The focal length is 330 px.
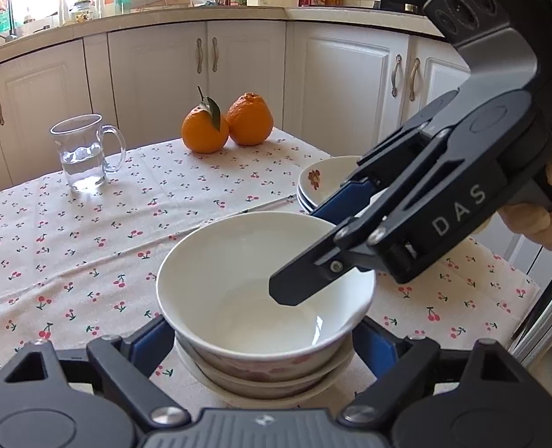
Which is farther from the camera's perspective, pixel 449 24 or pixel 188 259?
pixel 188 259

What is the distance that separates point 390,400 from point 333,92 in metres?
1.261

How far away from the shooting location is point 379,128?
106.0 centimetres

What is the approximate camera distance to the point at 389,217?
0.097m

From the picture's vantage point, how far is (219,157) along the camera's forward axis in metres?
0.513

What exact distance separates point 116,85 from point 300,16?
73.9cm

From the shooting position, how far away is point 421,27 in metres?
0.738

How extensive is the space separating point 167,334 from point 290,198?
29.9 centimetres

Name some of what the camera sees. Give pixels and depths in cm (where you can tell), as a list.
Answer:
- cherry tablecloth (92, 232): 33.5 cm
- white bowl (264, 281)

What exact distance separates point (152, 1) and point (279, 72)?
0.704 metres

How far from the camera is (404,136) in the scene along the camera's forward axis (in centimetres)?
17.6

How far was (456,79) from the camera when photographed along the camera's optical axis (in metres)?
0.763

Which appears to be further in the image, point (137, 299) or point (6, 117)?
point (6, 117)

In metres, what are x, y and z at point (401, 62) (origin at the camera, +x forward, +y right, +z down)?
(0.879, 0.390, -0.504)

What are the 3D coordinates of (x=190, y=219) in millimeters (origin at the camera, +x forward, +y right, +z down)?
(364, -97, -6)

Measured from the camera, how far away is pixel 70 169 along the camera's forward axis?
390 millimetres

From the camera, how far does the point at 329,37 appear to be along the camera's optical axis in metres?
1.078

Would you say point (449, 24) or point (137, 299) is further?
point (137, 299)
